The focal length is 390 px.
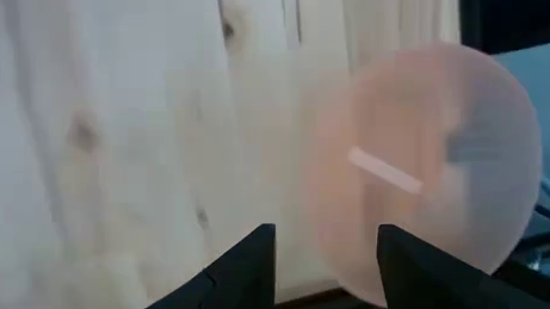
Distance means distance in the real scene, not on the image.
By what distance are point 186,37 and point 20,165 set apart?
16.3 centimetres

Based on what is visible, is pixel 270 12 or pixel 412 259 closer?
pixel 412 259

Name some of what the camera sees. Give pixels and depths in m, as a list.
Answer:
- bowl (422, 175): 0.360 m

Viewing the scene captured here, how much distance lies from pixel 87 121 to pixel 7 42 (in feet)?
0.247

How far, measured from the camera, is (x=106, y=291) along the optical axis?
1.068 ft

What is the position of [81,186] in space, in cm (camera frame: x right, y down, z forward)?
(-15.6, 2.6, 31.2)

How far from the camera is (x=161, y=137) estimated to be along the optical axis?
0.326m

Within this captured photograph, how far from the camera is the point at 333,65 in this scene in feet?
1.190

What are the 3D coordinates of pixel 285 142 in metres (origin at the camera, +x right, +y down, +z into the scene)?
(0.010, -0.011, 0.358)

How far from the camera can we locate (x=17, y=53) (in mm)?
289

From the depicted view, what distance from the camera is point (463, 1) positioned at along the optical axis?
384mm

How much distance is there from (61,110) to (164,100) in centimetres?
7.7

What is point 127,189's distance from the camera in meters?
0.323

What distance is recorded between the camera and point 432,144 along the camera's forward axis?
0.356m

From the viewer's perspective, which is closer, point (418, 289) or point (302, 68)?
point (418, 289)

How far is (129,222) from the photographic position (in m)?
0.326

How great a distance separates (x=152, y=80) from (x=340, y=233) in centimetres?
21.7

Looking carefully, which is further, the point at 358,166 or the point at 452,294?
the point at 358,166
